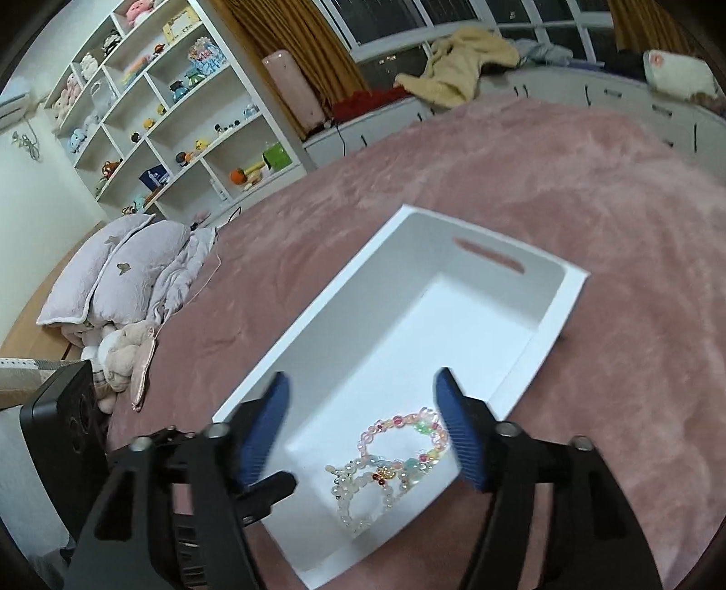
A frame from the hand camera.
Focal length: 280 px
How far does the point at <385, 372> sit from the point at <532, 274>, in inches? approximately 7.0 in
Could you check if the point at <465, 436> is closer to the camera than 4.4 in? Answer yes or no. yes
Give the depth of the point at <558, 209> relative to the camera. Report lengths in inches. approximately 11.9 in
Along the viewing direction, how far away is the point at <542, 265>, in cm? approximately 18.2 cm
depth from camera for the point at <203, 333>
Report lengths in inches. approximately 19.9 in
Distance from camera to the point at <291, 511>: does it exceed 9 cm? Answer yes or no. yes
